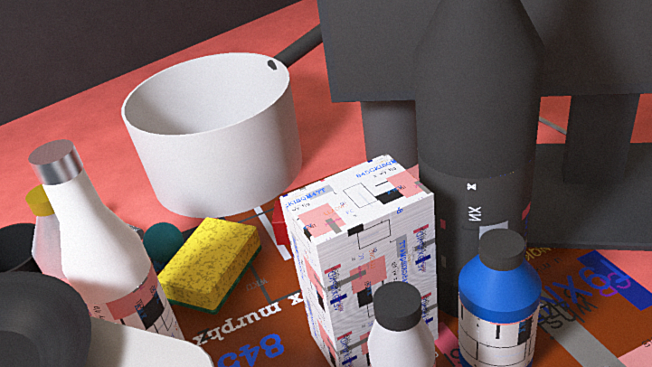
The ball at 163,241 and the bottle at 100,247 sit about 19 cm from each other.
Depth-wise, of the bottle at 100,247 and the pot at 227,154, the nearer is the bottle.
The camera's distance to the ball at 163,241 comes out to 61 cm.
